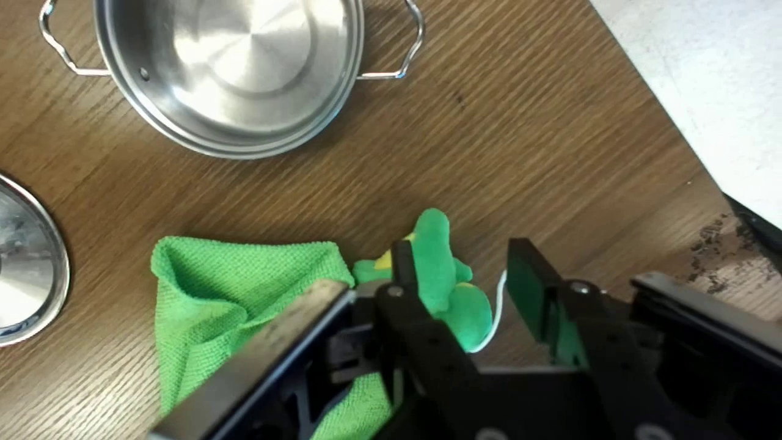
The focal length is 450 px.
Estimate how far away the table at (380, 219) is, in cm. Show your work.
Actual span ≈ 34.6 cm
Edges: (57, 219), (737, 219)
Span in the image = 737 - 57 = 680 px
Distance = focal length × actual span / span in the image = 450 × 34.6 / 680 = 22.9 cm
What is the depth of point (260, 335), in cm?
10.3
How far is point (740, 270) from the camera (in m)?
0.243
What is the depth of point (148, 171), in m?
0.217
